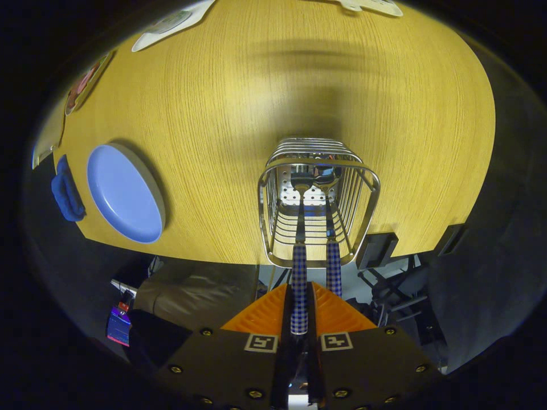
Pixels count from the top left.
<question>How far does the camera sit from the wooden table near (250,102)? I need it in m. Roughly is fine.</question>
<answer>approximately 0.17 m</answer>
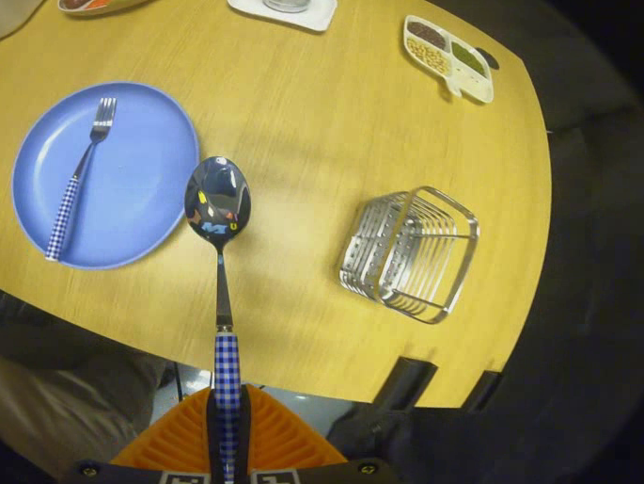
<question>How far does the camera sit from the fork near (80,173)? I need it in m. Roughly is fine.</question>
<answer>approximately 0.22 m</answer>
